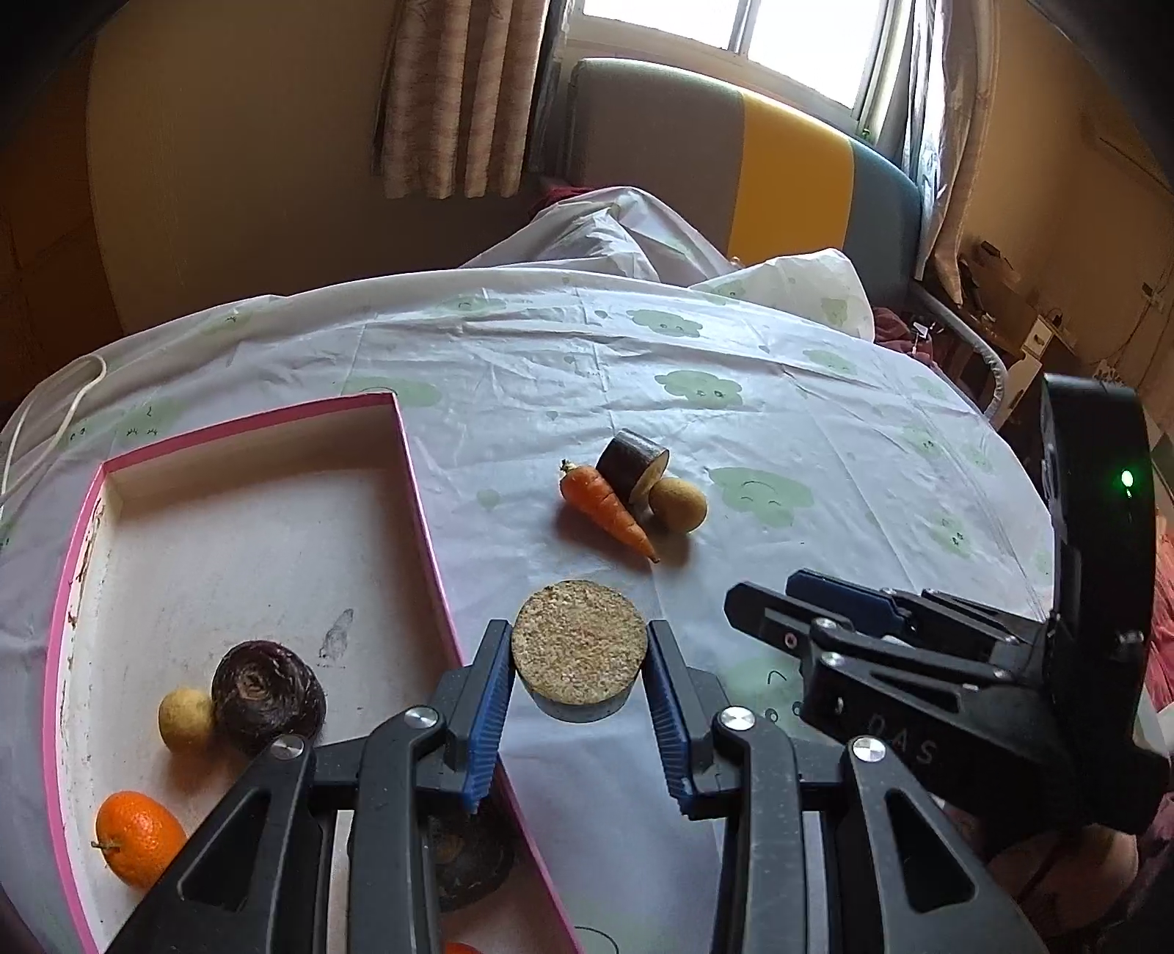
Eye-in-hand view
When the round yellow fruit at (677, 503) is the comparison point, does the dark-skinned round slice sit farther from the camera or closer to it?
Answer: closer
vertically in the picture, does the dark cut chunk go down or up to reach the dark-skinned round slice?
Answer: down
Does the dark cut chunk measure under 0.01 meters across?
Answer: no
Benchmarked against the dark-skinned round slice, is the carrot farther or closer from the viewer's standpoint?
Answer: farther
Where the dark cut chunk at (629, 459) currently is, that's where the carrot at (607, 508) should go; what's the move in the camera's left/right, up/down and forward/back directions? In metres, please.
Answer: right 0.011 meters; up 0.023 meters; forward 0.005 meters
